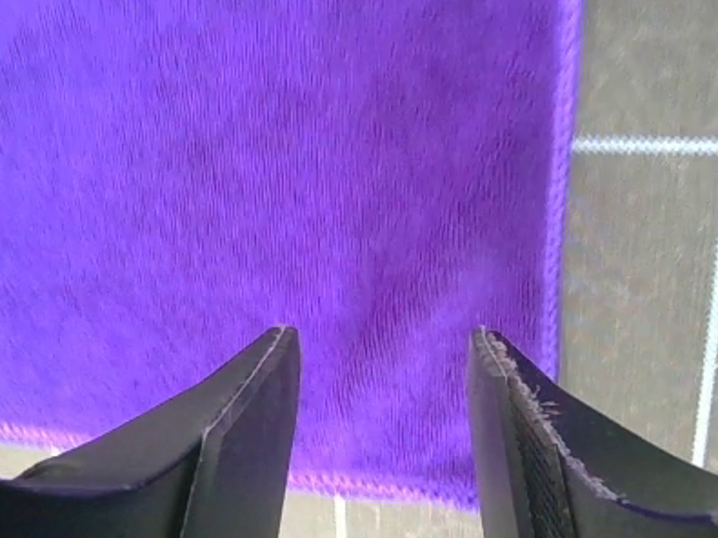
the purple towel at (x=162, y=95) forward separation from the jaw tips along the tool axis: 0.081 m
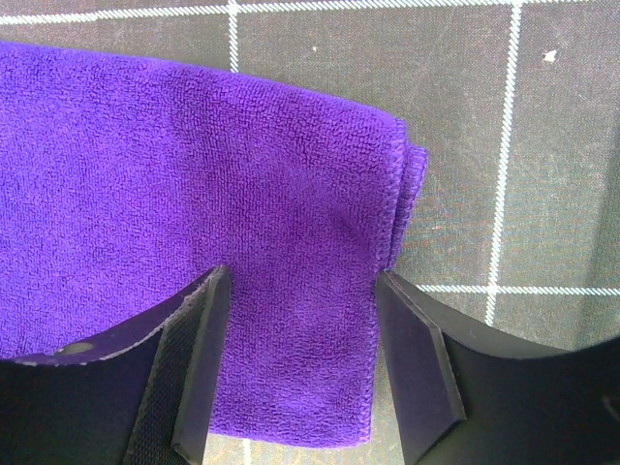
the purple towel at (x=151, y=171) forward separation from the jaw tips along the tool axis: 0.028 m
